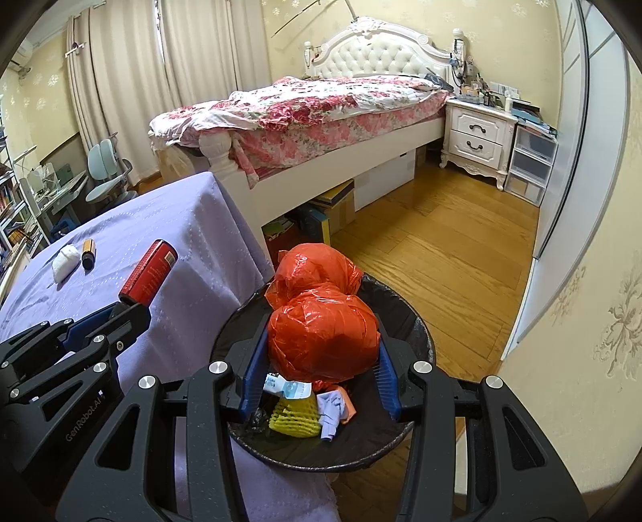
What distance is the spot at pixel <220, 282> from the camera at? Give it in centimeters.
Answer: 31.2
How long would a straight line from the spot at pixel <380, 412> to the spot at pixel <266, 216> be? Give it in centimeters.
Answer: 75.7
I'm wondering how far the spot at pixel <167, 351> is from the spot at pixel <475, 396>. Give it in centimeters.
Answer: 21.6
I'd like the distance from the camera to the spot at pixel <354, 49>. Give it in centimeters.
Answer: 183.9
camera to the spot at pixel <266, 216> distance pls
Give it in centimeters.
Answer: 86.5
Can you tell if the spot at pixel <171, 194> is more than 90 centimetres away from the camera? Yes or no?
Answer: no
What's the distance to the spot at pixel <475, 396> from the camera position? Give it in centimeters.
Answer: 6.2
